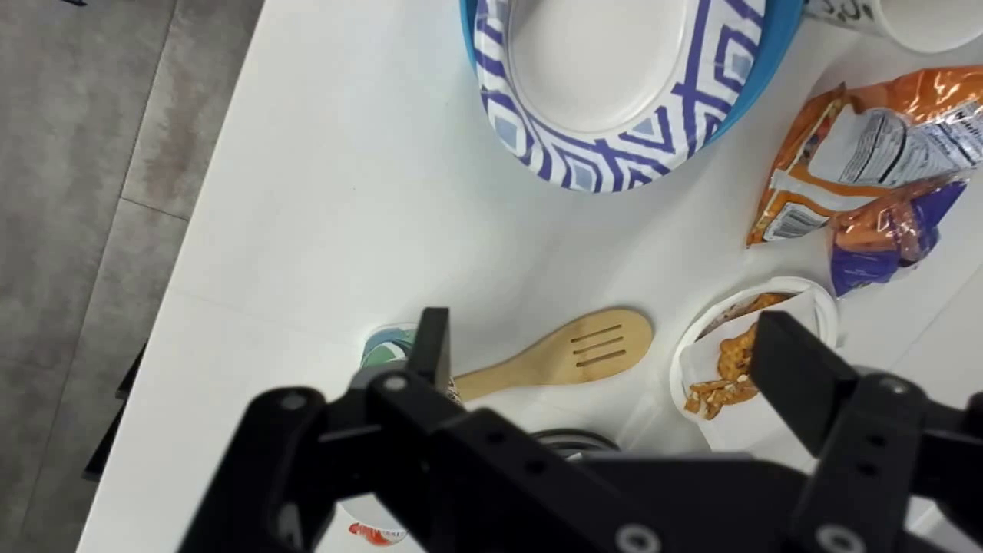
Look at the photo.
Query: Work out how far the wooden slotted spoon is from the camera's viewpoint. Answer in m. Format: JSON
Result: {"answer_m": 0.438}
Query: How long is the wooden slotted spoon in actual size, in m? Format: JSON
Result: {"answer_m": 0.158}
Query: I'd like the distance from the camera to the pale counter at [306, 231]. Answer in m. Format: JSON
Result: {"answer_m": 0.352}
